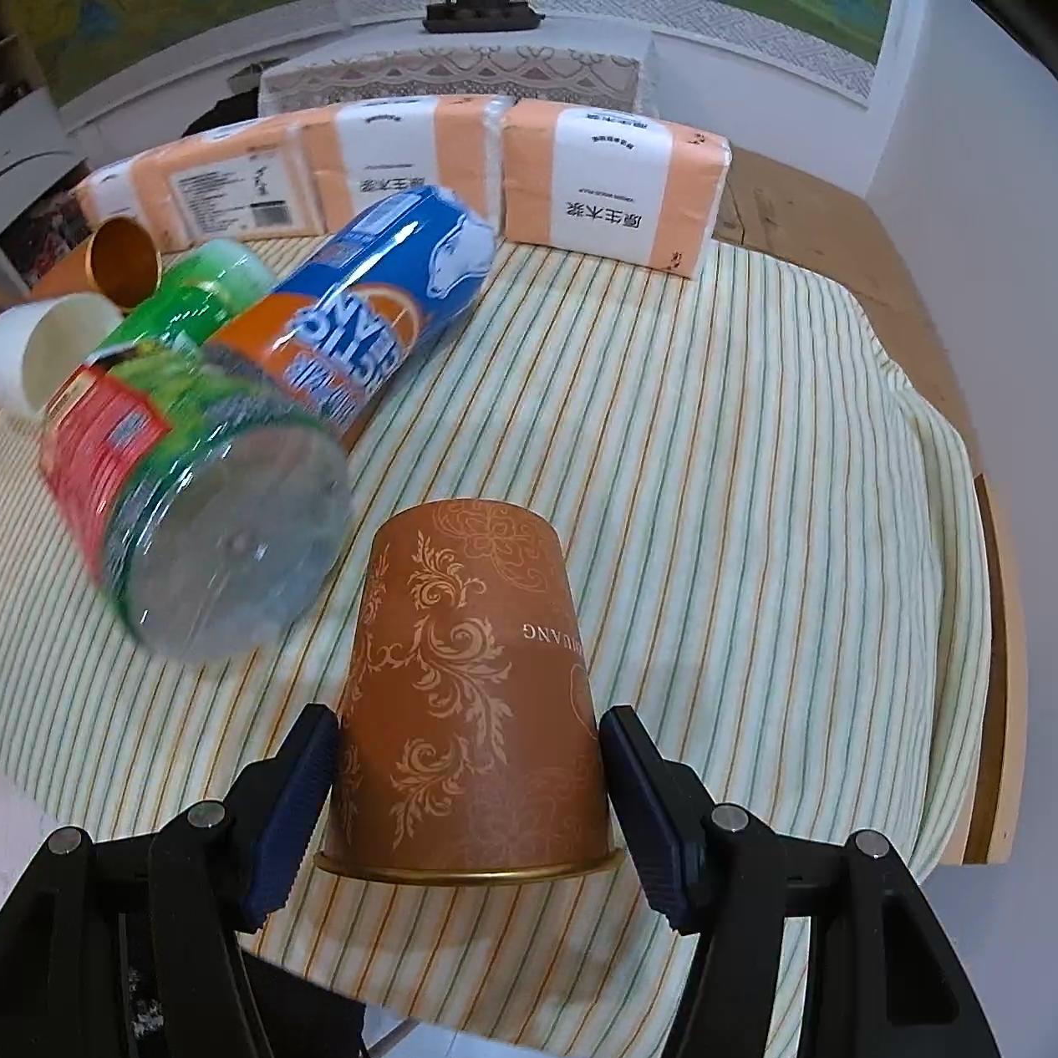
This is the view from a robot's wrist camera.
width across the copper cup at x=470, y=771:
5.3 cm
